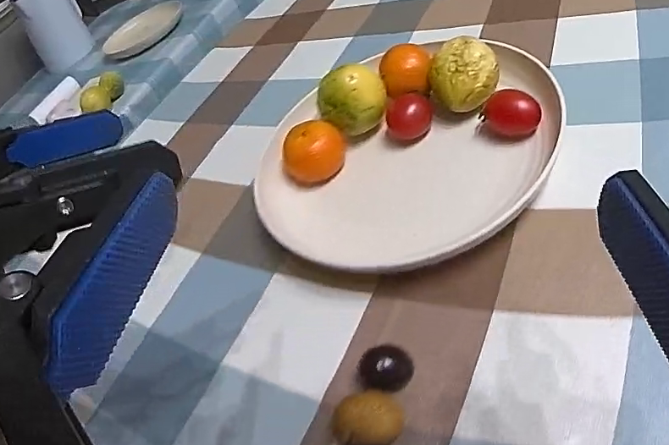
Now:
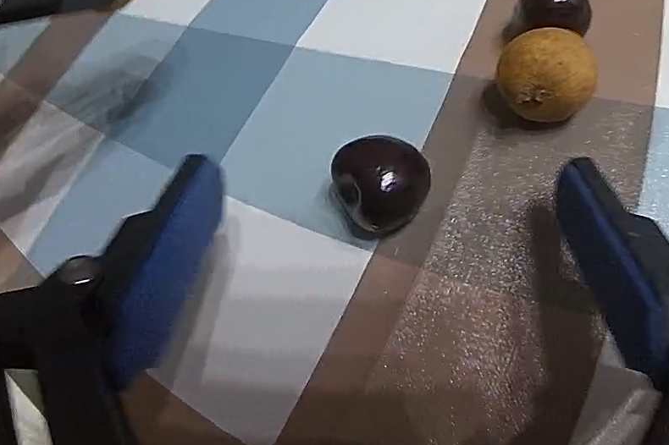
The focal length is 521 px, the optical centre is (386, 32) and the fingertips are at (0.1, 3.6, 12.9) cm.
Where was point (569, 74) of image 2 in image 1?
[373, 431]
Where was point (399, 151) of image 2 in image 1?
out of view
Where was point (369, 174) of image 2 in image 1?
out of view
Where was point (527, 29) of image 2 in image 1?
[358, 389]
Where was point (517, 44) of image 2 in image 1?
[345, 405]
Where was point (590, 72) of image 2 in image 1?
[391, 428]
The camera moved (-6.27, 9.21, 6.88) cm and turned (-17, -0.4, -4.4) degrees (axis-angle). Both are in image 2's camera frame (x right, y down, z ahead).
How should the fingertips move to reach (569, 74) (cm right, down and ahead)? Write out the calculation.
In image 1: (373, 431)
Lens distortion: too large to triangulate
Estimated depth ~ 13.3 cm
Right of the camera ~ 4.9 cm
Down from the camera ~ 1.1 cm
From the fingertips = (right, down, depth) - fingertips = (4.9, 1.1, 13.3) - (0.1, 3.6, 12.9) = (4.8, -2.5, 0.4) cm
Between the fingers? no
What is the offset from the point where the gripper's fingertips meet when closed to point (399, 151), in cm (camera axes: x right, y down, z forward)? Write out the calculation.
In image 1: out of view, so can't triangulate
Estimated depth ~ 13.5 cm
Right of the camera = (x - centre x) * depth / focal length = (399 - 386) * 13.5 / 521 = 0.3 cm
Down from the camera = (y - centre y) * depth / focal length = (151 - 32) * 13.5 / 521 = 3.1 cm
From the fingertips = (right, down, depth) - fingertips = (0.3, 3.1, 13.5) - (0.1, 3.6, 12.9) = (0.2, -0.5, 0.6) cm
Between the fingers? maybe
